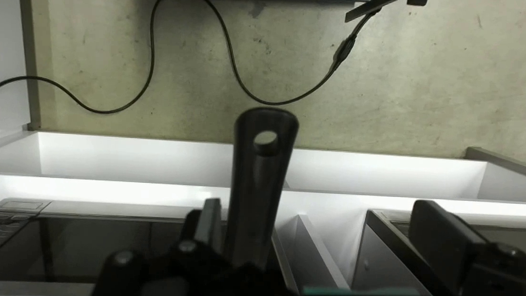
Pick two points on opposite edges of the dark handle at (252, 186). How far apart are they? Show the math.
Real size: about 2.6 cm
Edges: (232, 181), (280, 193)
Size in the image = sqrt((280 - 232)^2 + (193 - 181)^2) = 49 px
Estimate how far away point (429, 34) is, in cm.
110.4
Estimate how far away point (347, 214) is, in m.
0.731
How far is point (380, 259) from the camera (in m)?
0.650
